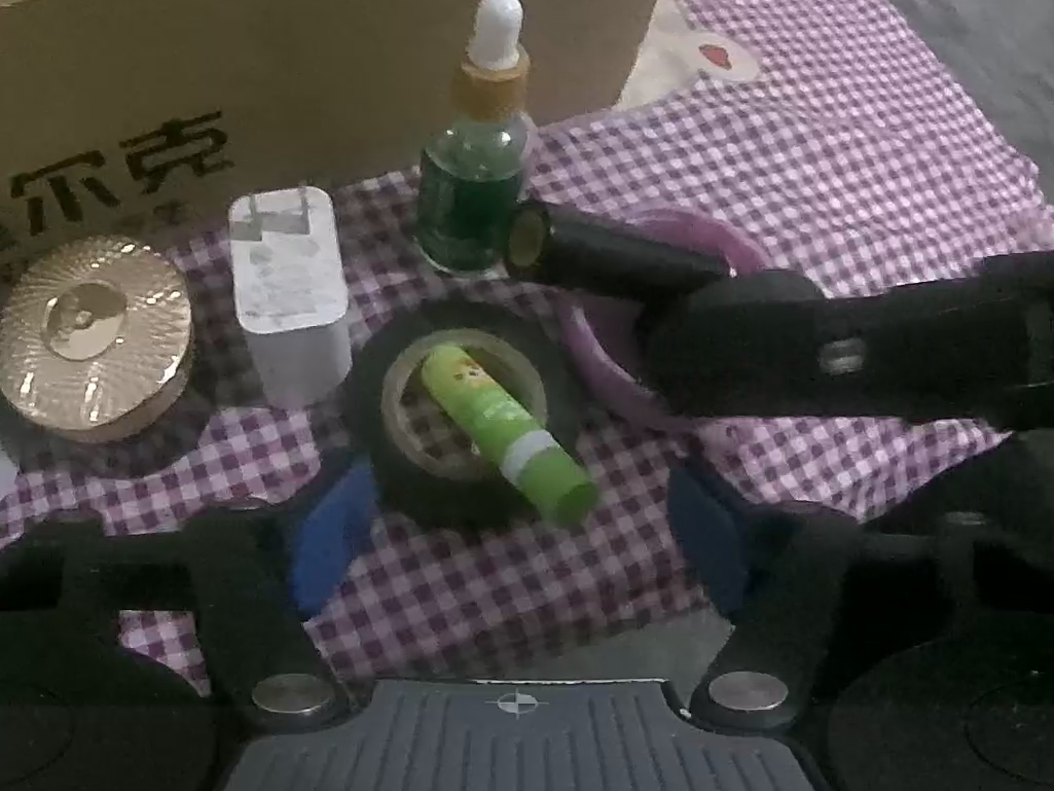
Question: How wide must the gripper open to fit around the green glue stick? Report lengths in inches. Digits only.
Answer: 0.7

Question: Give the depth of the green glue stick relative to the camera. Report lengths in inches. Digits only.
Answer: 7.5

